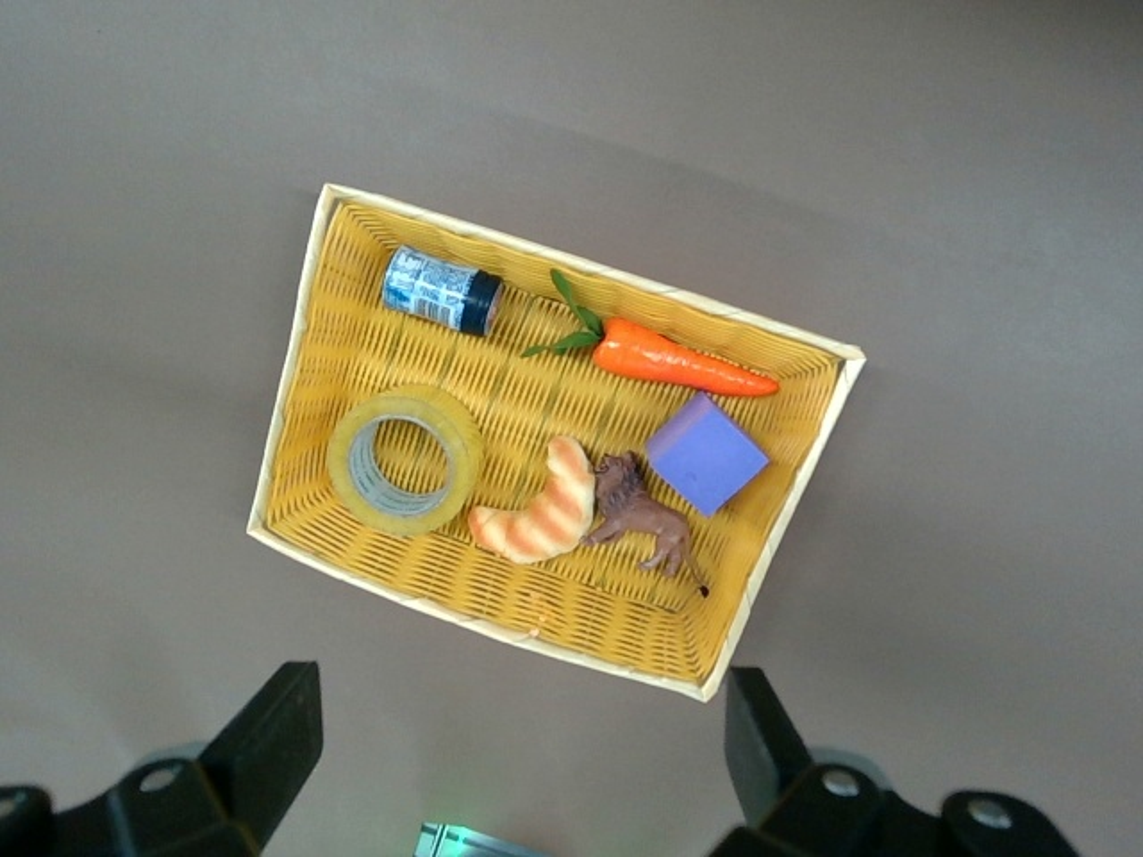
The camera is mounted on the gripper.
### Direction check: does moving the brown toy animal to the tape mean going left or right in the image?
Left

### Seen from the wrist camera, is moving the tape toward the yellow basket at 584,607 a move to the right or to the left?
Right

### Is the width of the yellow basket at 584,607 shorter than 18 centimeters?
No

### The tape wider than 4.9 centimeters?
Yes

